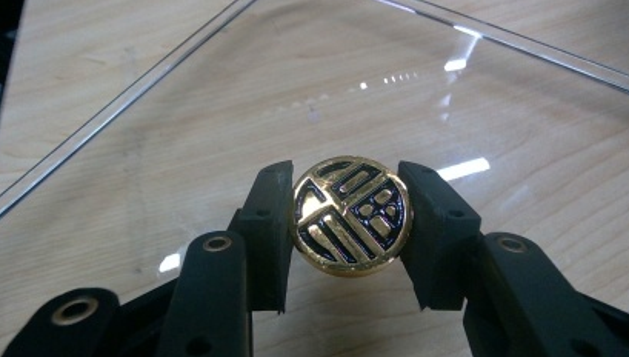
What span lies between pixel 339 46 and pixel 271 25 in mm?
49

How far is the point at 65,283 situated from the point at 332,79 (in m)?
0.158

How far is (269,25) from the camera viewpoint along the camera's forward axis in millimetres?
208

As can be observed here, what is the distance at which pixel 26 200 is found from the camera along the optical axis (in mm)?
167

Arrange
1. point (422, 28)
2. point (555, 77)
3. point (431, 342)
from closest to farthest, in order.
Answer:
point (431, 342) < point (555, 77) < point (422, 28)

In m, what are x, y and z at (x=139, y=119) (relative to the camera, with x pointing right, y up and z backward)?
(-0.097, 0.033, -0.184)

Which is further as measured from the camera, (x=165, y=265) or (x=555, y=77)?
(x=555, y=77)

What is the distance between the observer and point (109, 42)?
0.726 ft

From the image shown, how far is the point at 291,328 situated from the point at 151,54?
0.185m

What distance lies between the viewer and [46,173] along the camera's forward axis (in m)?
0.174

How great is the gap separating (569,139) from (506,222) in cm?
5.1

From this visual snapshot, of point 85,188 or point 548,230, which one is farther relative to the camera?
point 85,188

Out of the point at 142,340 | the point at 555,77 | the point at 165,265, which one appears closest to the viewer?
the point at 142,340

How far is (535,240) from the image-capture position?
0.126 m

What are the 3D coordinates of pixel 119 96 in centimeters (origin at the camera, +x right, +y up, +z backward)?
(-11.5, 4.8, -19.5)

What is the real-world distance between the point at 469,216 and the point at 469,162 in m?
0.082

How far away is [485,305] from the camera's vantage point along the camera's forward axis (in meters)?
0.068

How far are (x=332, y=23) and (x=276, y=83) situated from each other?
55mm

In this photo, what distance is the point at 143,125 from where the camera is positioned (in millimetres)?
181

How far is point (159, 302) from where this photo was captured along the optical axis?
0.219 feet

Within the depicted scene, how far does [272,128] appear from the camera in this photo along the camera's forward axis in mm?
168

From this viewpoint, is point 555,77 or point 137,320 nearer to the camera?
point 137,320

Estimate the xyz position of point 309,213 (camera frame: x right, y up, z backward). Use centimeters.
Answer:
(-0.1, -0.9, -8.7)
